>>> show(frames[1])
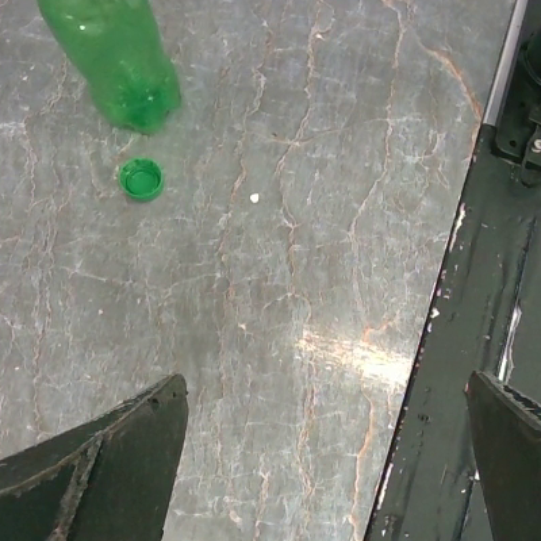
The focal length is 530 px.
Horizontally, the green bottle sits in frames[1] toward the left.
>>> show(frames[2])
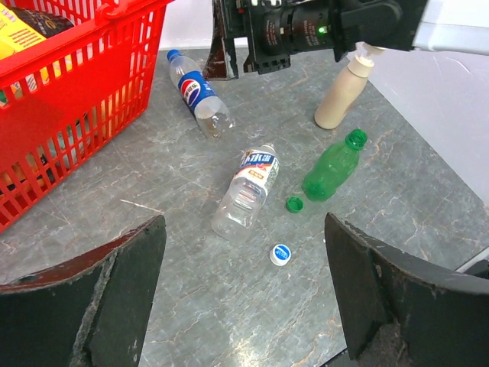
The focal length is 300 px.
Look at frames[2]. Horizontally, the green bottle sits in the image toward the right.
